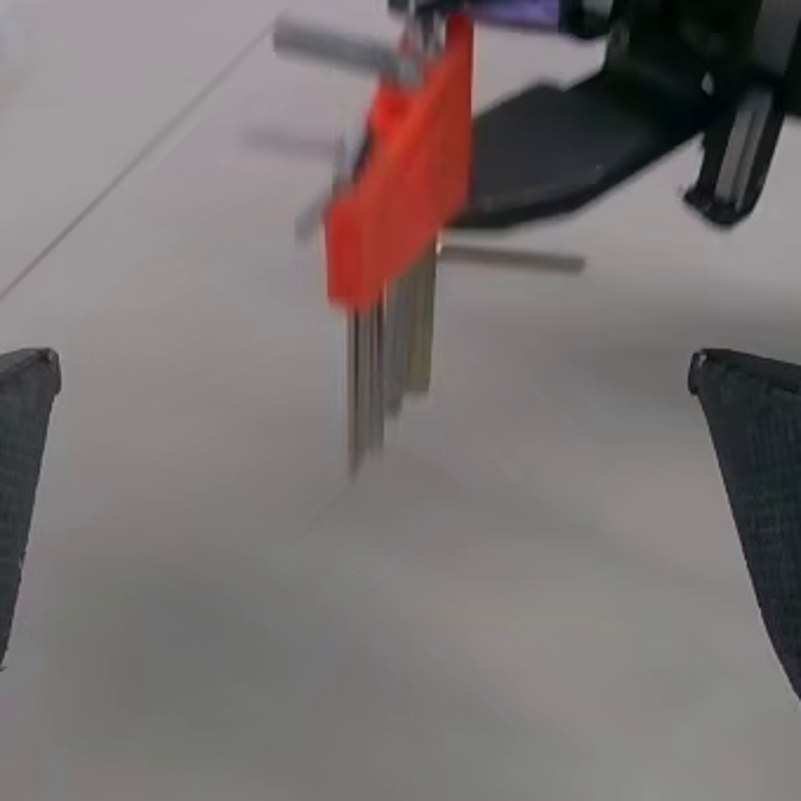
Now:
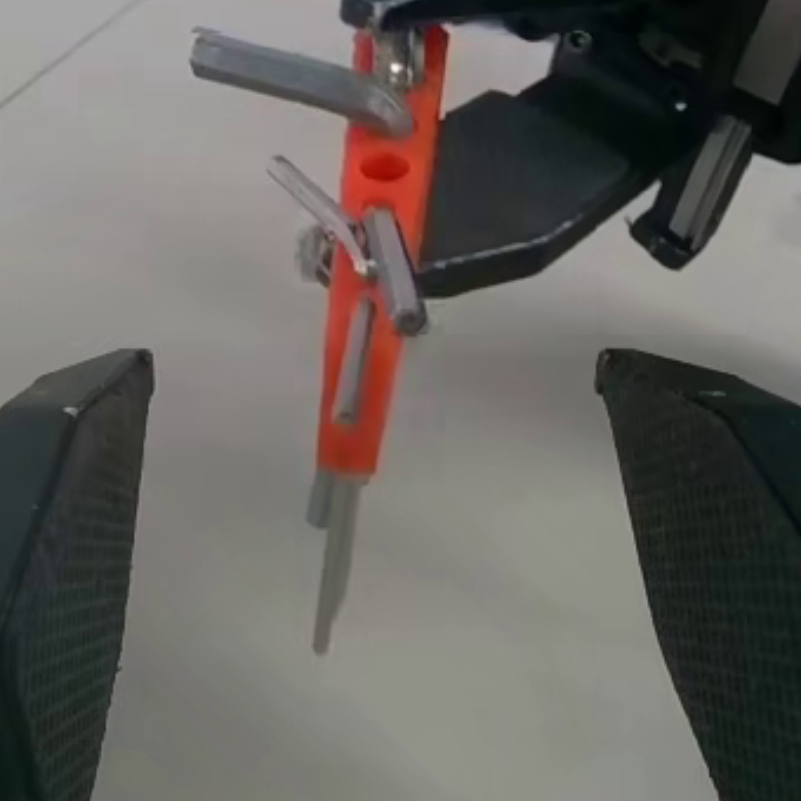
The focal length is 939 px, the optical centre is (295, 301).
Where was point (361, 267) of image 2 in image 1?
moved
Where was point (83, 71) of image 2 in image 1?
[201, 126]
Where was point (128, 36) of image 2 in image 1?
[238, 89]
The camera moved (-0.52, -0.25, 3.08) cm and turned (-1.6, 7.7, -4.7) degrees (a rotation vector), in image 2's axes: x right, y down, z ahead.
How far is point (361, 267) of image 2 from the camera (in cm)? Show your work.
Match in image 1: it moved, so can't triangulate
Depth by eye ≈ 9.6 cm
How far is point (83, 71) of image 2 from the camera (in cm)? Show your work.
Match in image 1: (201, 126)
Lens distortion: small
Without the rotation = (201, 126) rotated by (1.6, -7.7, 4.7) degrees = (87, 82)
Parallax in y = 82 - 71 = 11 px
Pixels from centre = 82 - 301 = -219 px
Depth = (focal length × move down - pixels from centre × move ahead) / parallax = (939 × (-0.25) - (-219) × 3.08) / 11 = (-234.75 - (-674.52)) / 11 = 439.77 / 11 = 40.0 cm
